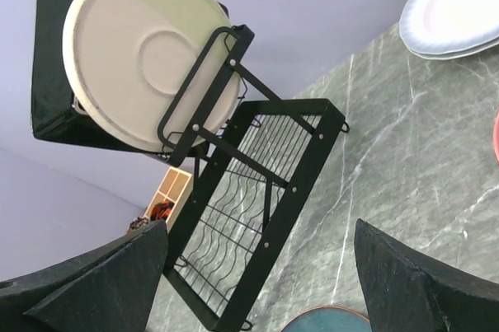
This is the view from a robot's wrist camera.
the round cream plate at 133,45 offset from fingertips along pointing direction: 26.2 cm
forward end effector travel left to the glazed round teal plate at 327,325: 4.4 cm
the glazed round teal plate at 327,325 sideways correction: right by 7.5 cm
the round cream plate at 133,45 side relative to gripper (left/right): left
